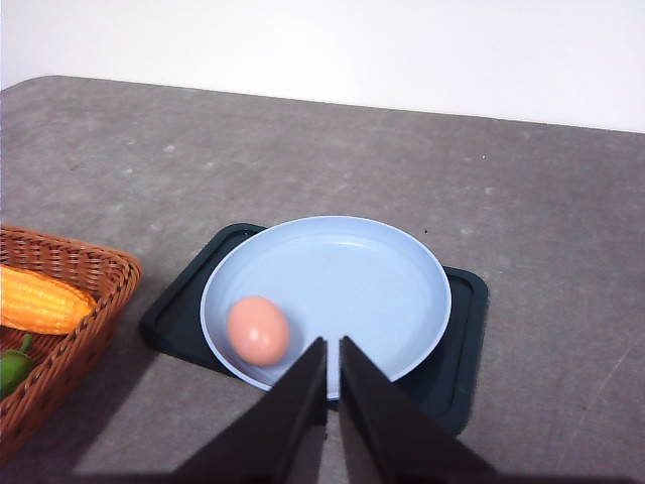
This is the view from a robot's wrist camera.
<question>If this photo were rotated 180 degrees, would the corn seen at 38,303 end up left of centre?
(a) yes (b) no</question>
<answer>b</answer>
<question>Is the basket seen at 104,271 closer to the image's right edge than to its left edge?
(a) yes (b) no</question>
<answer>b</answer>
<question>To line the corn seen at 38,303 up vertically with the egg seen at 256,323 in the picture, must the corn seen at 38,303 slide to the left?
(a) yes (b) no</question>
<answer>b</answer>
